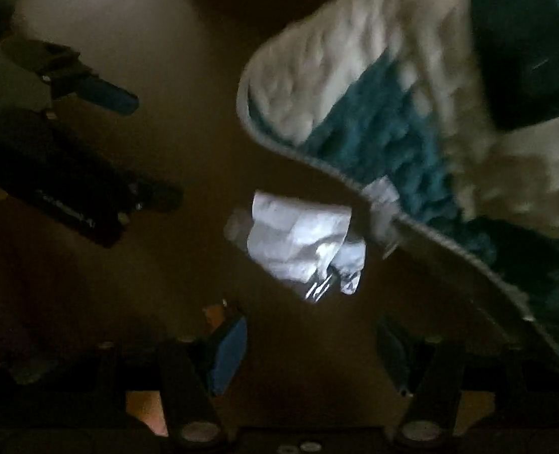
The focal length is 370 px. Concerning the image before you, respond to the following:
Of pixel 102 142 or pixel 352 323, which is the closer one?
pixel 352 323

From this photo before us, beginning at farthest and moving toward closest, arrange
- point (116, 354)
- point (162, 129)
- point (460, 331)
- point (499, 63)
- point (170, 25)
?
point (170, 25), point (162, 129), point (460, 331), point (499, 63), point (116, 354)

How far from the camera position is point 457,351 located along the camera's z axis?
0.083 m

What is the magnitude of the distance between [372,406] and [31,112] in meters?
0.437

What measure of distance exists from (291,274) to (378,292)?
113mm

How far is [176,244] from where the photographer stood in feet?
1.721

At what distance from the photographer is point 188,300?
0.491m

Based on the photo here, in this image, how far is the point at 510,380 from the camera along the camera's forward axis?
0.212ft

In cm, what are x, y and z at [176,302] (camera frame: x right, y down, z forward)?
(-14.1, 10.2, 49.3)

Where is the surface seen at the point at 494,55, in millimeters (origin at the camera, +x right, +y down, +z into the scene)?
(103, -86, 148)

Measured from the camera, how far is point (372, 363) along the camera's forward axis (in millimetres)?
425

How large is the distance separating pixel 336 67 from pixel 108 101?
0.160 m

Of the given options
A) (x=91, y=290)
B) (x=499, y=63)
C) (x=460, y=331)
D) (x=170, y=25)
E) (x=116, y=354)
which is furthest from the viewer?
(x=170, y=25)

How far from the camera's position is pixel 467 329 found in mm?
413

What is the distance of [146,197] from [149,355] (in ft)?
0.409

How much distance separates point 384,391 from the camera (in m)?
0.408

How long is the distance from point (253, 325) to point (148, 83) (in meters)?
0.517

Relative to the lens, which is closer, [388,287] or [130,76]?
[388,287]

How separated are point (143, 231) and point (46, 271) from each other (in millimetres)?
211

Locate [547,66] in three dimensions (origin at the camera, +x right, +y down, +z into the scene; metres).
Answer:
(0.120, -0.075, 0.127)

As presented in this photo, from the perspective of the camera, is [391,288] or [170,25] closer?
[391,288]

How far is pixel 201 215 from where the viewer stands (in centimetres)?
53.5

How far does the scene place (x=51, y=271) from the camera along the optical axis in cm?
55.2
